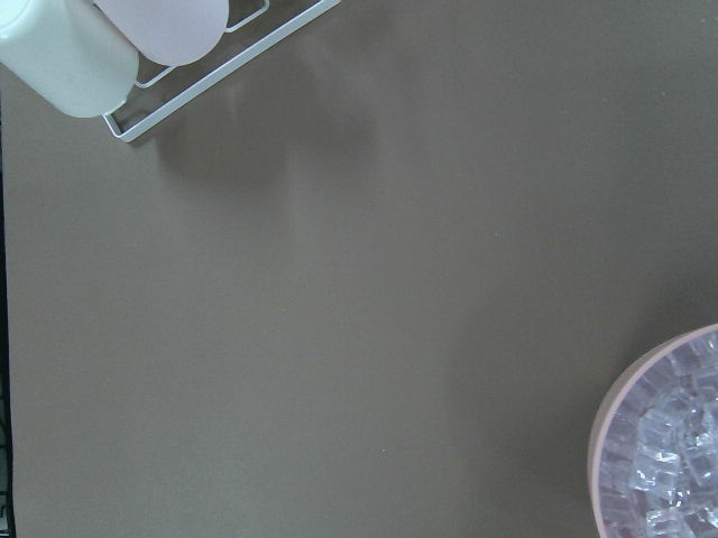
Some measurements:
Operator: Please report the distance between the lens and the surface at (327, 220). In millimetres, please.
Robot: 426 millimetres
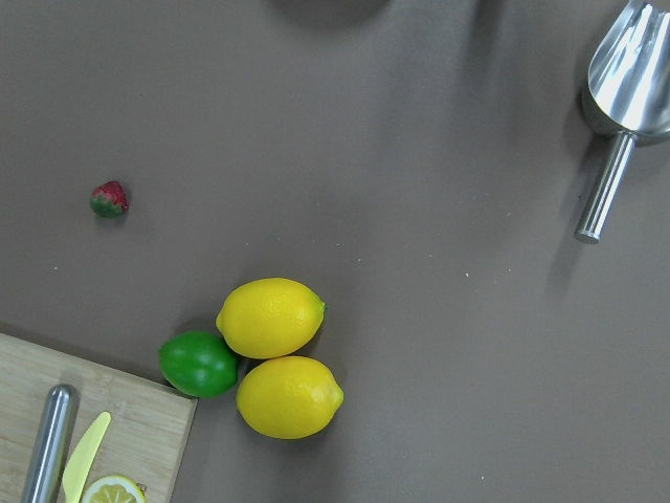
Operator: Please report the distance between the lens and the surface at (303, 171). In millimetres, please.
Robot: 455 millimetres
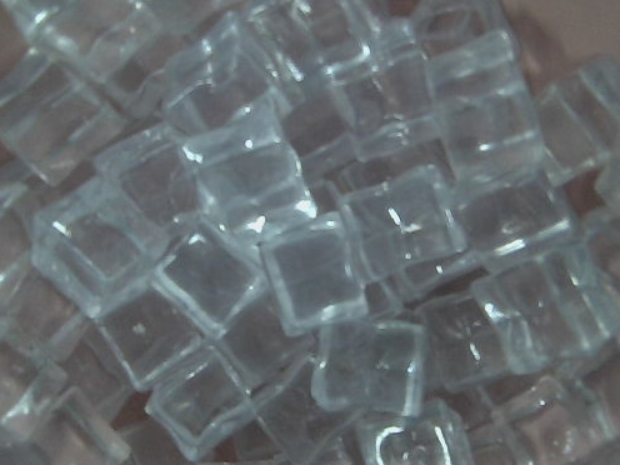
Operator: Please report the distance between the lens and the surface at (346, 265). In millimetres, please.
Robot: 133 millimetres
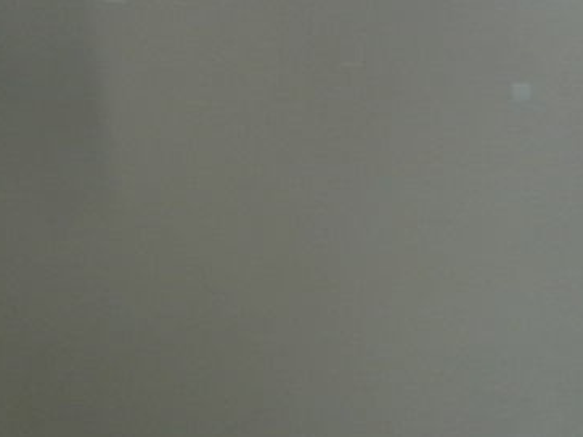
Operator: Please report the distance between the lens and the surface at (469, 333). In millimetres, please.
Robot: 355 millimetres
